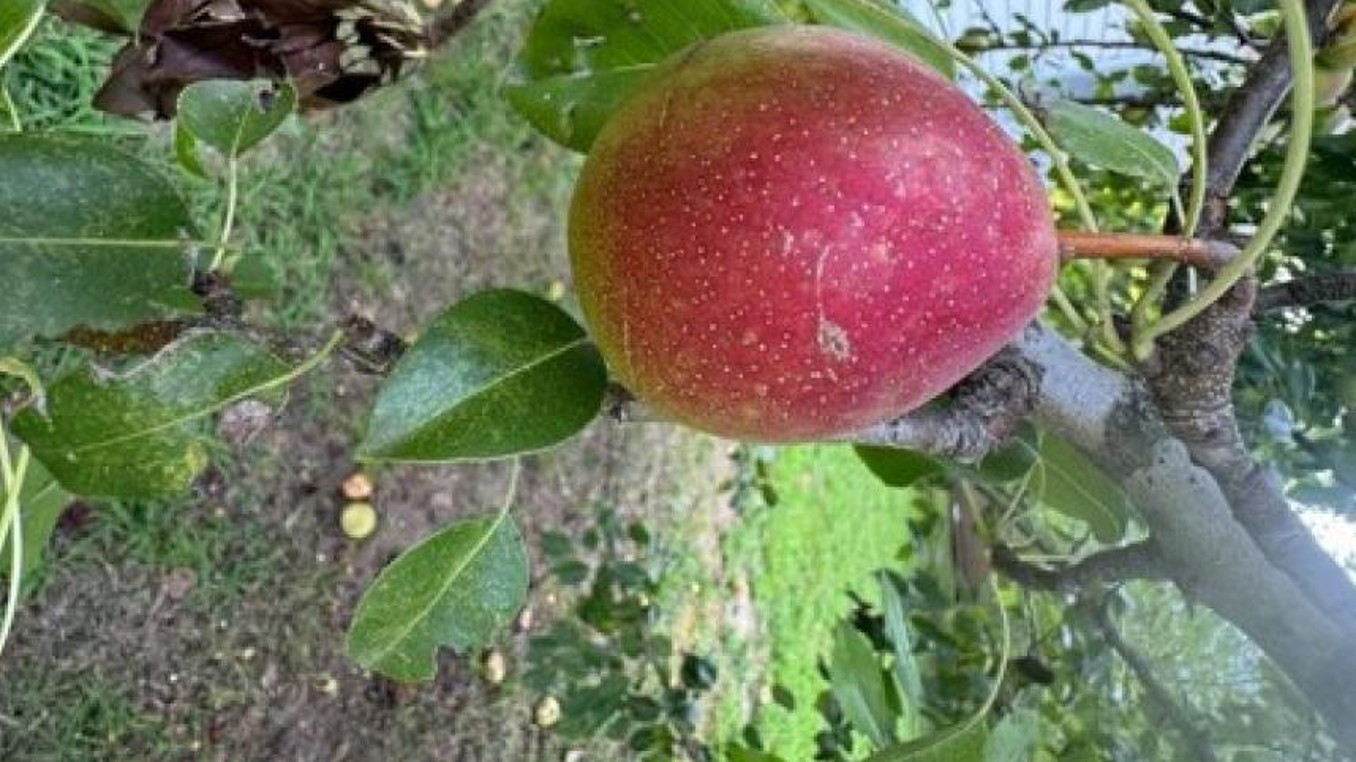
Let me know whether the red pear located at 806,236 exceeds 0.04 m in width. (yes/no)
Yes

